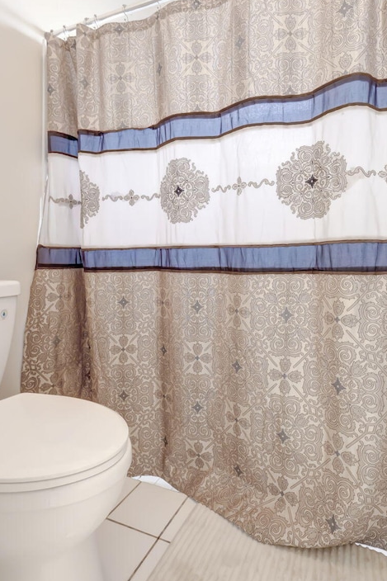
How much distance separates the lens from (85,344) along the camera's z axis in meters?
1.55

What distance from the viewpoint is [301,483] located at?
1146mm

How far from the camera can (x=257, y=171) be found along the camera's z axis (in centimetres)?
111

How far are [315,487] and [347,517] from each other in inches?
4.3

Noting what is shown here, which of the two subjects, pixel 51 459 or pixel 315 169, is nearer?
pixel 51 459

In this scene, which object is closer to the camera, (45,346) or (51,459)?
(51,459)

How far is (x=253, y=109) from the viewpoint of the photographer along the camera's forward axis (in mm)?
1089

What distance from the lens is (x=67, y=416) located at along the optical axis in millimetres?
943

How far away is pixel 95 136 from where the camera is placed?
1.36 m

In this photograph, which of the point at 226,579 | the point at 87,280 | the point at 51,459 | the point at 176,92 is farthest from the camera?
the point at 87,280

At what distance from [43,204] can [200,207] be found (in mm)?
667

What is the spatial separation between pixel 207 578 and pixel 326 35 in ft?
5.21

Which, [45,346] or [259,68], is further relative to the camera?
[45,346]

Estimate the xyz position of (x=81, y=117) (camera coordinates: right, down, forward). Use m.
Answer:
(-0.44, -0.69, 1.36)

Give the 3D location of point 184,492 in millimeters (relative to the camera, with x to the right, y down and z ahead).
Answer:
(-25, 711, 1342)

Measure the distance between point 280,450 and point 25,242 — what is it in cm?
118

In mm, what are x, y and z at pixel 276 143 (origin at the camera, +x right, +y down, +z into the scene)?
(271, -480, 1075)

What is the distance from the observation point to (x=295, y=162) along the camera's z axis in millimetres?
1051

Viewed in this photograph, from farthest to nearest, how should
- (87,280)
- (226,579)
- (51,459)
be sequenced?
(87,280)
(226,579)
(51,459)

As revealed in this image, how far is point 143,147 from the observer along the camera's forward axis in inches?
51.7

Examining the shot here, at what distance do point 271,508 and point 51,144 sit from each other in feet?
5.04

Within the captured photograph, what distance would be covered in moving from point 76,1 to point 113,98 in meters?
0.56

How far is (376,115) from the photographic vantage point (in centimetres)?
93
